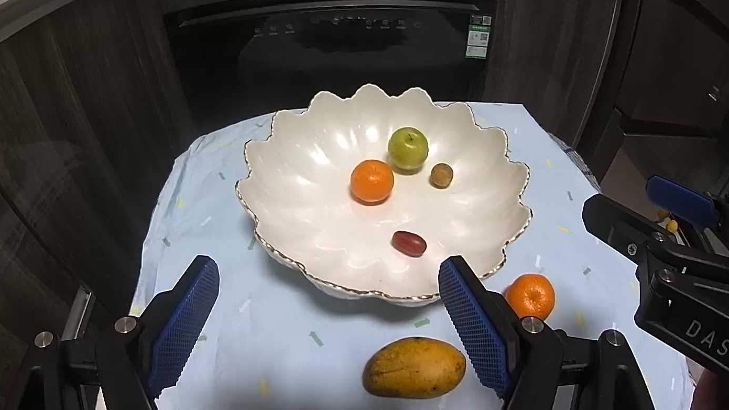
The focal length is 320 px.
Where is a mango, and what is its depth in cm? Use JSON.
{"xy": [415, 366], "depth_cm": 19.0}
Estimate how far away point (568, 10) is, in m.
0.434
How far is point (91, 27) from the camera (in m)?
0.339
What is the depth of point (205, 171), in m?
0.393
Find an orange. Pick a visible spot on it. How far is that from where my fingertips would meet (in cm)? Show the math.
Where the fingertips would meet: pixel (328, 257), depth ≈ 13.1 cm
Orange: pixel (371, 179), depth ≈ 32.1 cm
Forward = object depth - fingertip depth = 32.1 - 13.1 = 19.0 cm
Right of the fingertips ≈ 4.3 cm
Down from the fingertips ≈ -2.9 cm
Distance = √(forward² + right² + down²) = √(19.0² + 4.3² + (-2.9)²) = 19.7 cm
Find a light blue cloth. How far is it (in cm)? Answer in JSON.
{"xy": [269, 404], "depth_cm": 19.7}
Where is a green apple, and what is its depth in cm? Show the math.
Location: (406, 146)
Edges: (407, 127), (407, 170)
Span in the image = 170 - 127 = 43 px
Actual span ≈ 4.9 cm
Distance = focal length × actual span / span in the image = 320 × 4.9 / 43 = 36.5 cm
